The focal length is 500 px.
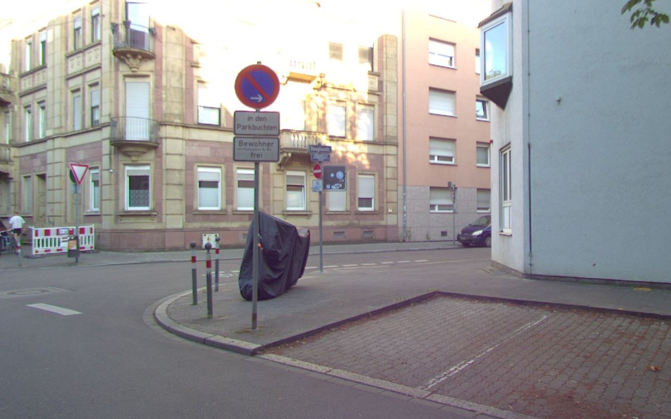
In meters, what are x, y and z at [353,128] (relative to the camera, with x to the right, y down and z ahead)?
(1.00, -4.00, 25.27)

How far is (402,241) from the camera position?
26.3 m

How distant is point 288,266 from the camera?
9281 mm

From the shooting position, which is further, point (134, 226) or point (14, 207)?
point (14, 207)

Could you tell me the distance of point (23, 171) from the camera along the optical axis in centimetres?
2739

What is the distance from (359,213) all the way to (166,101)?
1016 cm

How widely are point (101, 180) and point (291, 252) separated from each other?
15.6 m

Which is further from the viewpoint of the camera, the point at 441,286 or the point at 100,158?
the point at 100,158

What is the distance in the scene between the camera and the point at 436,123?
27.5 m

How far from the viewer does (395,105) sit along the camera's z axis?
26333mm

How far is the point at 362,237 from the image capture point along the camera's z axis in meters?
25.3

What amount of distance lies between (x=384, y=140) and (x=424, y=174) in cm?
305

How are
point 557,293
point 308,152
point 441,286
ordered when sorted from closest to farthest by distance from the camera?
1. point 557,293
2. point 441,286
3. point 308,152

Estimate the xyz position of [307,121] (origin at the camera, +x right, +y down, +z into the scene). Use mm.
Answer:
(-1258, -4063, 23907)

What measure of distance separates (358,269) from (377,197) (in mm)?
11852

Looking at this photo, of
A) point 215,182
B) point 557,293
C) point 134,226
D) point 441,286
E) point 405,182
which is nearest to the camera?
point 557,293

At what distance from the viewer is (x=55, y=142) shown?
24.6 m

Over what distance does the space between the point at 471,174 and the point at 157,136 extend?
1698cm

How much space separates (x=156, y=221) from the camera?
20994 millimetres

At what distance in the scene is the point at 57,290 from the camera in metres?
11.2

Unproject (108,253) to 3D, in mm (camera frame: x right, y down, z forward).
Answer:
(-9089, 1719, 21093)

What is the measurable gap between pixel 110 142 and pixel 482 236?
1708 centimetres

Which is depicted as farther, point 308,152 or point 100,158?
point 100,158
